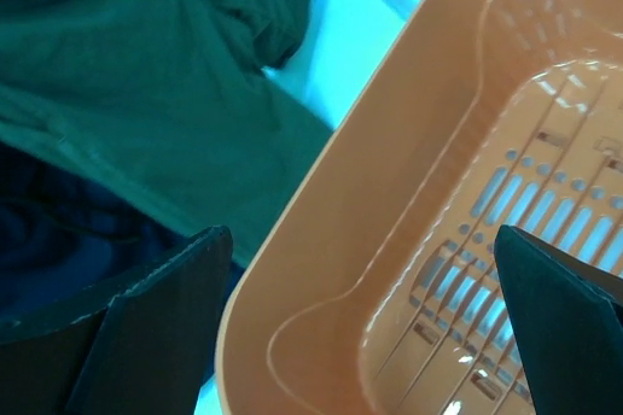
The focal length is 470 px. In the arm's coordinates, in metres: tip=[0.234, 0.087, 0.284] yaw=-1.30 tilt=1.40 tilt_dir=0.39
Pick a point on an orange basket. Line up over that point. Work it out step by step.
Orange basket: at (559, 94)
Going straight down, the gripper lands at: (571, 335)
Offset right in the picture ≈ 0.031 m, after correcting for the viewing angle (in raw pixels, the point is left of the landing spot)
Offset up in the picture ≈ 0.194 m
Picture right, in the arm's axes = (cos(yaw), sin(yaw)) = (cos(-1.30), sin(-1.30)) = (0.267, -0.964)
Picture up, in the arm's axes = (-sin(yaw), cos(yaw)) = (0.964, 0.267)
Move = offset right × picture right + offset up × picture up = 0.031 × (0.267, -0.964) + 0.194 × (0.964, 0.267) = (0.195, 0.022) m
Target = tip + move = (0.234, 0.087) + (0.195, 0.022) = (0.429, 0.109) m
Distance to move = √(0.195² + 0.022²) = 0.196 m
Lined up to begin with (within 0.02 m)? 0.196 ≥ 0.02, so no
